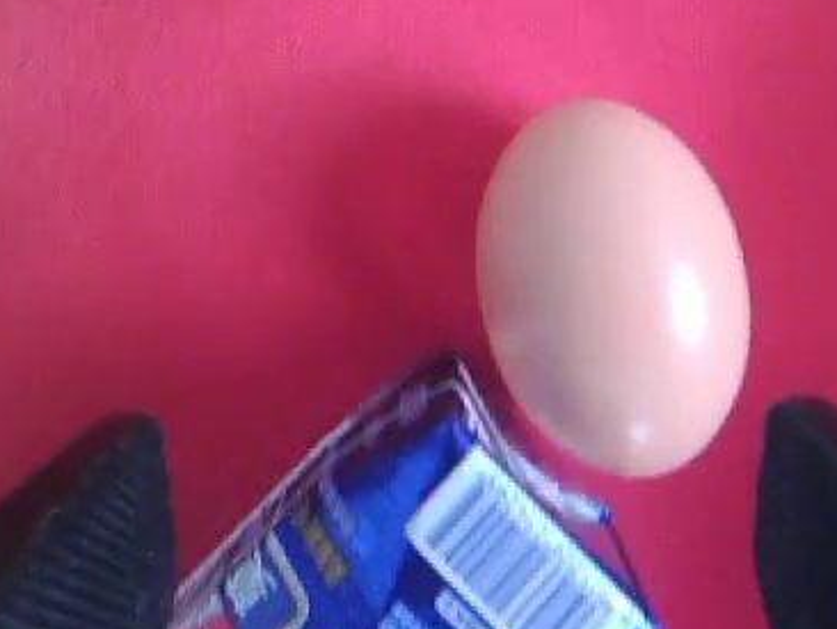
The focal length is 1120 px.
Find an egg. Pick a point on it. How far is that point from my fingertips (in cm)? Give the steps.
Where the fingertips would meet: pixel (463, 491), depth ≈ 12.0 cm
Egg: pixel (614, 284), depth ≈ 15.8 cm
Forward = object depth − fingertip depth = 15.8 − 12.0 = 3.8 cm
Right of the fingertips ≈ 2.2 cm
Down from the fingertips ≈ -1.8 cm
Total distance = √(forward² + right² + down²) = √(3.8² + 2.2² + (-1.8)²) = 4.7 cm
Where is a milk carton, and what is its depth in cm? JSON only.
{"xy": [410, 609], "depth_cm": 15.3}
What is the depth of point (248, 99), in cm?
20.0
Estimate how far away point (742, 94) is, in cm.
19.8
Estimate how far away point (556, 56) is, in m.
0.20
